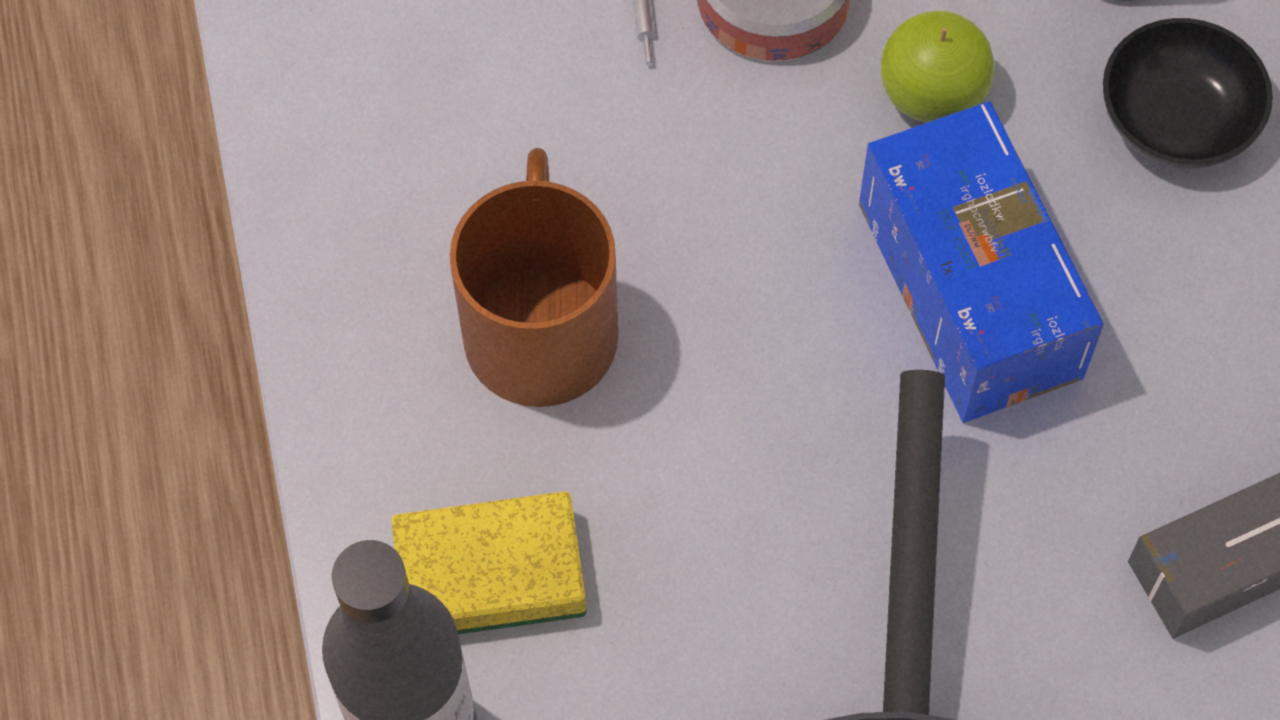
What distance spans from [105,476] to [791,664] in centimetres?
107.1

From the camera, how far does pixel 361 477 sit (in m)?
1.309

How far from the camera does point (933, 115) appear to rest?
1.361 m

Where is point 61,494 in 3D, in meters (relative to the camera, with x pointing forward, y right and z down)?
(2.188, -0.492, 0.114)

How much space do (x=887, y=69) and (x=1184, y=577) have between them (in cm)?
31.4

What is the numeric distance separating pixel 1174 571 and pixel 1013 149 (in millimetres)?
229

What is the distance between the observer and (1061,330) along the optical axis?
126.5cm

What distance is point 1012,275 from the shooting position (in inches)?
50.30

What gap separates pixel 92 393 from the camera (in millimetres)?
2227

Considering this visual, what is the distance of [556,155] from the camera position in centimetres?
138.5

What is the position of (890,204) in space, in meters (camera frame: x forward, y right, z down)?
(1.308, 0.127, -0.079)

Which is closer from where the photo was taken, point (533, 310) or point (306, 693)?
point (533, 310)

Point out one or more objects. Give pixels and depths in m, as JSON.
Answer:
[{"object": "bottle", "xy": [392, 643], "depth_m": 1.078}, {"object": "bowl", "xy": [1187, 92], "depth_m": 1.394}]

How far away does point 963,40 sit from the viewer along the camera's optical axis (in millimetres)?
1350

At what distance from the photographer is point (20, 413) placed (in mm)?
2220

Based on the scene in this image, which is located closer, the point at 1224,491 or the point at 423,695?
the point at 423,695

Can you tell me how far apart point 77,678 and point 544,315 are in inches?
36.51
